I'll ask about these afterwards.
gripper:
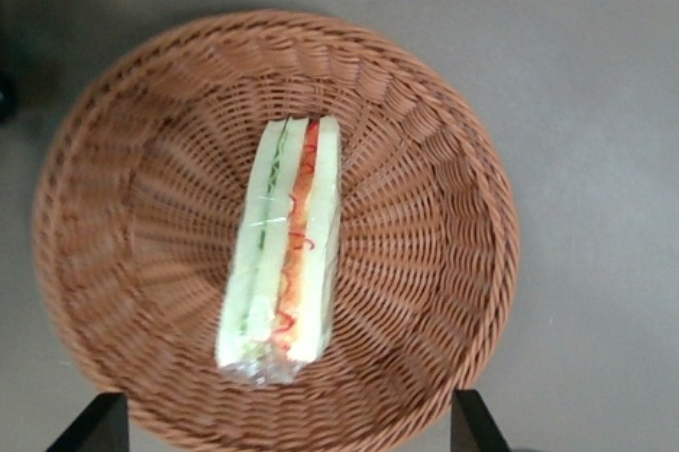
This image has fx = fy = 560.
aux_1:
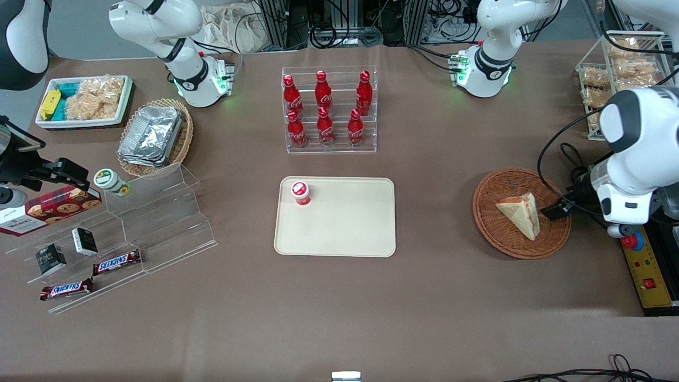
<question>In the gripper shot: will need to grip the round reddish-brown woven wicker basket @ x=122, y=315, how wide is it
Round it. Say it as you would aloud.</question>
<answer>twenty-nine centimetres</answer>
